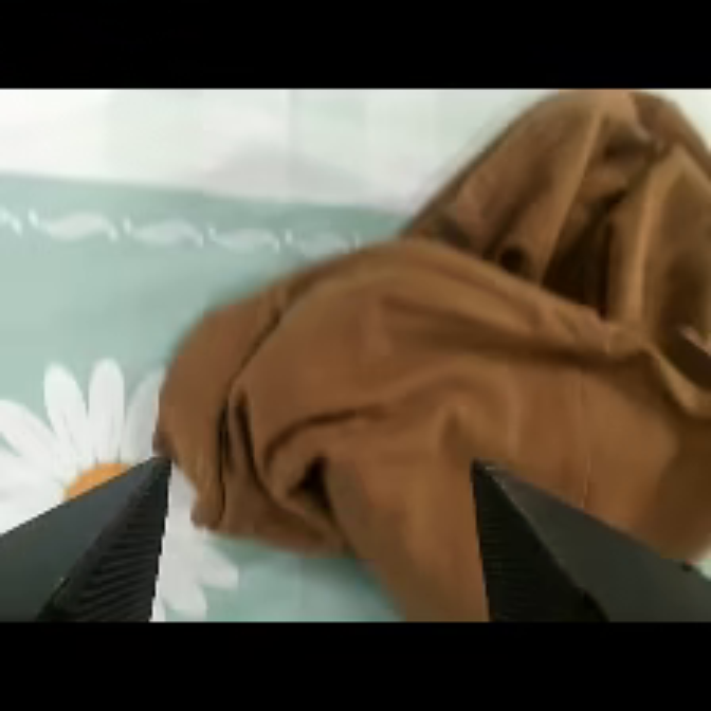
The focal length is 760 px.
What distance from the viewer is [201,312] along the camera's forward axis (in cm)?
31.2

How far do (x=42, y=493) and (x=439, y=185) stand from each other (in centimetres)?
22.5

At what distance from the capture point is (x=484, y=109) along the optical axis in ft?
1.25

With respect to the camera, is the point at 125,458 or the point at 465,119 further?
the point at 465,119

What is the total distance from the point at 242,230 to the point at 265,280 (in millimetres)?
23

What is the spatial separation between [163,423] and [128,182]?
0.314 feet

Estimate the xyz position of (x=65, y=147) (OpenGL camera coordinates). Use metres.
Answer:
(-0.100, 0.083, -0.287)

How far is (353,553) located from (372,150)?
184 millimetres

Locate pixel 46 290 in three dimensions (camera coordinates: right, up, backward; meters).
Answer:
(-0.106, 0.029, -0.283)

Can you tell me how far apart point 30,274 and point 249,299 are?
3.38 inches

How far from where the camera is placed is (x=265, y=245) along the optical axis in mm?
325

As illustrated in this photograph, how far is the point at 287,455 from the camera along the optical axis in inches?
12.06

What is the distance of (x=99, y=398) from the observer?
293 millimetres

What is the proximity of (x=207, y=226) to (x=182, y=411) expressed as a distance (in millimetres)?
76

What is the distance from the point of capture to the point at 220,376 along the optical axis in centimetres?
31.1

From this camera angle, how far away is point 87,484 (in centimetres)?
29.2

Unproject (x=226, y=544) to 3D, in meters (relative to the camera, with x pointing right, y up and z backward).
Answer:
(-0.043, -0.074, -0.318)

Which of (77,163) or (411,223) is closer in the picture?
(77,163)

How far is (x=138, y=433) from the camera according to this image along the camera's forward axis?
0.984ft

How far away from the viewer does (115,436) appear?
0.970 ft
